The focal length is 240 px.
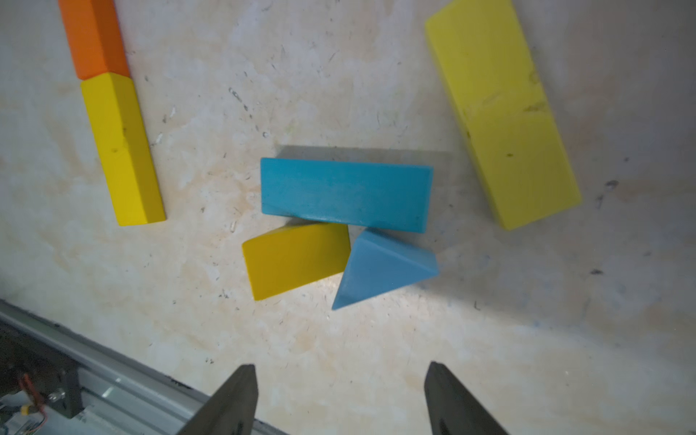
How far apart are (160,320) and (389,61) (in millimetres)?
245

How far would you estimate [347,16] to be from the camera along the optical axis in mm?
117

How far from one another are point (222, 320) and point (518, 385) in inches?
7.59

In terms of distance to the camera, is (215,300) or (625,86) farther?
(215,300)

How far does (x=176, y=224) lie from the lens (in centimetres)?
17.8

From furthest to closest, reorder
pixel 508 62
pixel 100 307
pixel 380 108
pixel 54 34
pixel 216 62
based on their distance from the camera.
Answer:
pixel 100 307 > pixel 54 34 > pixel 216 62 > pixel 380 108 > pixel 508 62

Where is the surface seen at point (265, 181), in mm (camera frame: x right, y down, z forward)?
(-42, -25, 132)

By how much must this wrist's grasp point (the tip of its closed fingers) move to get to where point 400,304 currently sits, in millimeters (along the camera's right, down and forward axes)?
(32, -11, 45)

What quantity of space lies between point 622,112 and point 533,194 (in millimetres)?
44

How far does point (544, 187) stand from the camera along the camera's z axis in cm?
9.7

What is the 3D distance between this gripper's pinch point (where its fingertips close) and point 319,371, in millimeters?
82

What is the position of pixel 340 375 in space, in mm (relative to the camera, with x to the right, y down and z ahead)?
(-2, 89, 162)

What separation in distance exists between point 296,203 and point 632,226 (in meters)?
0.149

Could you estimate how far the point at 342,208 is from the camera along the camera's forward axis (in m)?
0.123

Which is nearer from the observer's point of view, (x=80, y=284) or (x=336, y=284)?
(x=336, y=284)

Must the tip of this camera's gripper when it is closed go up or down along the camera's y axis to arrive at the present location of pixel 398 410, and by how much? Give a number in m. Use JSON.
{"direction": "down", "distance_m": 0.055}

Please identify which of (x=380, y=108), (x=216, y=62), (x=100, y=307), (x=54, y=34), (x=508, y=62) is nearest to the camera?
(x=508, y=62)

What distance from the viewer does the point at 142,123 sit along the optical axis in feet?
0.542

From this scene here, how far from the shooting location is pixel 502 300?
0.403 ft

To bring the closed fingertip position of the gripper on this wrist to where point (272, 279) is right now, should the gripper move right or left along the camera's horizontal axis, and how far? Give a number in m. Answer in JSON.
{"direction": "left", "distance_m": 0.035}

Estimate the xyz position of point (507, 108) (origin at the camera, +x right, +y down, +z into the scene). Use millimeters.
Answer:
(64, -44, 95)

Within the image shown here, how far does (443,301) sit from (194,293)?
6.97 inches

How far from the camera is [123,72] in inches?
6.13

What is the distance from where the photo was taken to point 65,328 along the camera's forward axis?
0.255 meters

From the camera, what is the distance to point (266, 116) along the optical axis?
140 mm

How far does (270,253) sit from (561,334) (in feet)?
0.478

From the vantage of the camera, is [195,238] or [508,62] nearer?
[508,62]
